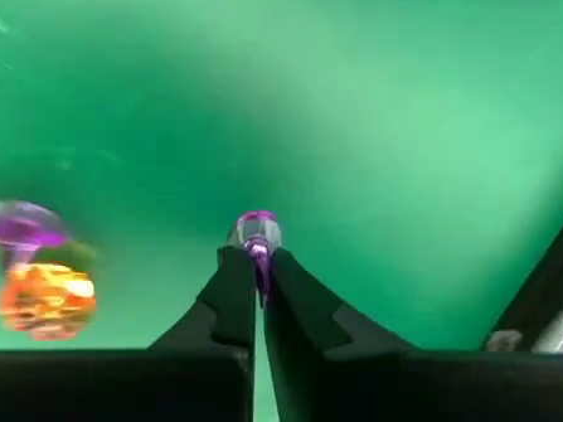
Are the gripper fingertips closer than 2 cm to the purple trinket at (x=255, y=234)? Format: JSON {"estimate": true}
